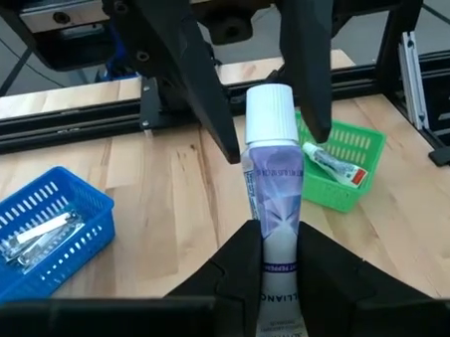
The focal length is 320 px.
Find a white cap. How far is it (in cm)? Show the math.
Pixel: (270, 124)
Edges: (246, 114), (294, 112)
Span in pixels = sqrt((294 - 246)^2 + (114 - 112)^2) = 48 px
True span ≈ 1.4 cm
Distance = focal length * true span / span in pixels = 320 * 1.4 / 48 = 9.3 cm
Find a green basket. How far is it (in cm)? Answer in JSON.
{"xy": [354, 144], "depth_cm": 43.3}
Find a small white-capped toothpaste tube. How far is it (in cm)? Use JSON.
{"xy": [272, 155], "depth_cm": 9.0}
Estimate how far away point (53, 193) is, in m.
0.40
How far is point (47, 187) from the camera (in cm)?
39.1
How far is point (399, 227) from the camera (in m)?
0.38
